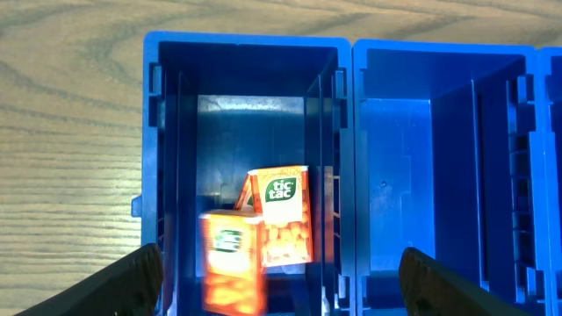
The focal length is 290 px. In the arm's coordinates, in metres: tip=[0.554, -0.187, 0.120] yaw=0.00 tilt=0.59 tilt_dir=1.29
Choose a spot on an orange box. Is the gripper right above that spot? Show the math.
Orange box: pixel (233, 228)
Going straight down, the gripper lands at: (260, 230)
Gap right in the image ≈ -0.017 m
Gap up in the image ≈ 0.000 m
Image right, in the arm's axes = (cos(yaw), sin(yaw)) = (cos(0.00), sin(0.00)) = (1.000, 0.000)
Image up, in the arm's axes = (-sin(yaw), cos(yaw)) = (0.000, 1.000)
Move = gap right · image right + gap up · image up = -0.017 · (1.000, 0.000) + 0.000 · (0.000, 1.000) = (-0.017, 0.000) m
New position = tip + move = (0.554, -0.187) + (-0.017, 0.000) = (0.537, -0.187) m
Distance to move = √((-0.017)² + 0.000²) = 0.017 m
Lined up (within 0.02 m)? 0.017 < 0.02, so yes
